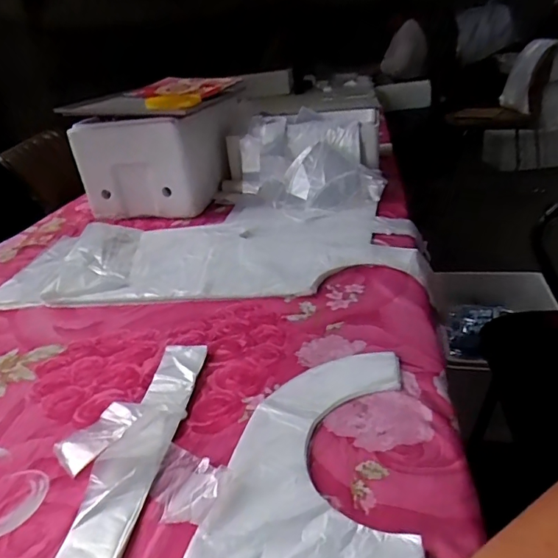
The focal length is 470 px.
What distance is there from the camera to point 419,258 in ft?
2.69

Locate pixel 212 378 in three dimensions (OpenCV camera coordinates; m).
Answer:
(-0.085, 0.126, 0.602)

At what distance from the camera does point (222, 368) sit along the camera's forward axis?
2.022 feet

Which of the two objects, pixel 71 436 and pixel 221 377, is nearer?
pixel 71 436

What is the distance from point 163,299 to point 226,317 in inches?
5.02

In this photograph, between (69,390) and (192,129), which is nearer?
(69,390)

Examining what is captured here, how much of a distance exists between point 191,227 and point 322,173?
0.32 metres

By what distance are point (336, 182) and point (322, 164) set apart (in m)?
0.05

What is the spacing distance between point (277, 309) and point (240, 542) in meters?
0.38

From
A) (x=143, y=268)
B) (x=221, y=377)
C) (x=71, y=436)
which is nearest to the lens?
(x=71, y=436)

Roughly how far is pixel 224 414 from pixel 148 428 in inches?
3.36

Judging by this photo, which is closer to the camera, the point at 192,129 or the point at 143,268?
the point at 143,268

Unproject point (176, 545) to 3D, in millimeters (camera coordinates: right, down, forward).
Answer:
(-88, 228, 405)

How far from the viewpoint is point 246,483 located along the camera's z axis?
17.55 inches

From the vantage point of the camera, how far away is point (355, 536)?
0.40 m

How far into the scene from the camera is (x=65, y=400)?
0.59m

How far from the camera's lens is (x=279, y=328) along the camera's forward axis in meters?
0.69

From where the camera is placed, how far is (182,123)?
39.07 inches

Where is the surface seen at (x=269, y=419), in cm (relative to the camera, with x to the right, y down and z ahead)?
(-1.1, 15.3, 51.6)

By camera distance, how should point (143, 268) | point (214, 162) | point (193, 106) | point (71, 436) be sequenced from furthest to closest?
point (214, 162) > point (193, 106) > point (143, 268) > point (71, 436)

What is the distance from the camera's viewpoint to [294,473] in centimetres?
45.4

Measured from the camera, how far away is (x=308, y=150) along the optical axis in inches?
43.51

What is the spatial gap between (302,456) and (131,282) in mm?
488
